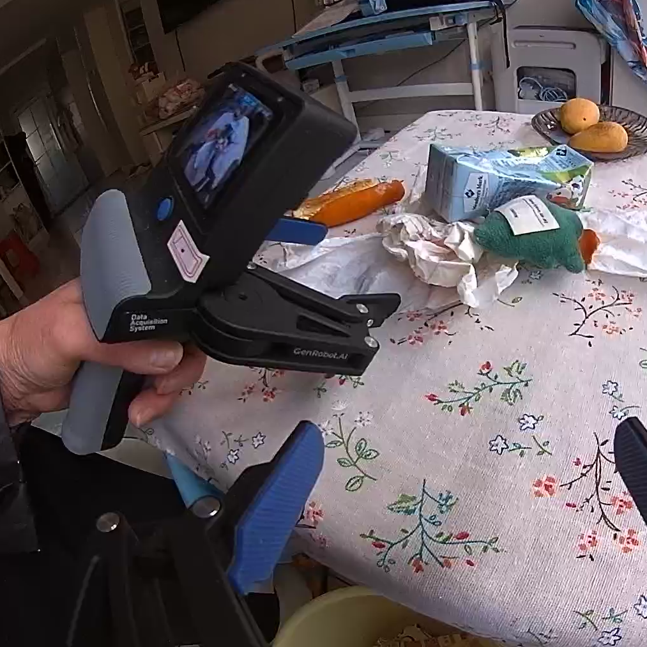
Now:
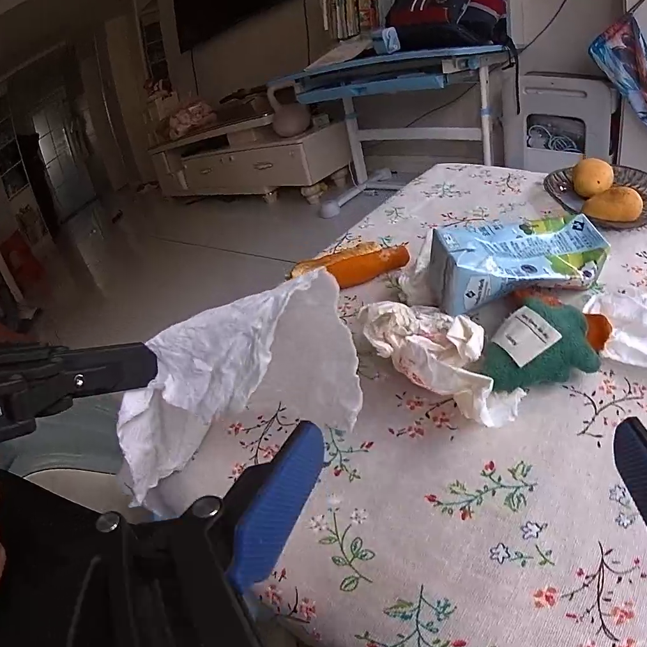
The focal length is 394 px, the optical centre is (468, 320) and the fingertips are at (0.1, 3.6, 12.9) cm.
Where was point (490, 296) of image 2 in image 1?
[487, 197]
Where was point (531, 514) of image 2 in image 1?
[527, 407]
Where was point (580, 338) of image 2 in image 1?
[571, 235]
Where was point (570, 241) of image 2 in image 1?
[555, 164]
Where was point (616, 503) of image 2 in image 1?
[609, 397]
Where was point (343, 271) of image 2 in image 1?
[342, 207]
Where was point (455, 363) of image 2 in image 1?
[455, 260]
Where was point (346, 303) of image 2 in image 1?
[346, 235]
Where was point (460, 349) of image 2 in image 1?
[456, 252]
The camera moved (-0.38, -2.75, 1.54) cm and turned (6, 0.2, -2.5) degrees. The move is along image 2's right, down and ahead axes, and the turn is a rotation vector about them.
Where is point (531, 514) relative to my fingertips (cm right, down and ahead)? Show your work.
Match in image 1: (527, 407)
Lens distortion: too large to triangulate
Depth: about 16.5 cm
Right of the camera: about 2.9 cm
Down from the camera: about 9.0 cm
From the fingertips = (right, down, depth) - fingertips = (2.9, 9.0, 16.5) - (0.1, 3.6, 12.9) = (2.8, 5.4, 3.6) cm
Would closing now pinch that exact spot? no
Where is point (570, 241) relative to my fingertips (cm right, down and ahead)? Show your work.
Match in image 1: (555, 164)
Lens distortion: too large to triangulate
Depth: about 26.7 cm
Right of the camera: about 7.1 cm
Down from the camera: about -5.5 cm
From the fingertips = (right, down, depth) - fingertips = (7.1, -5.5, 26.7) - (0.1, 3.6, 12.9) = (7.0, -9.1, 13.8) cm
Would closing now pinch that exact spot? no
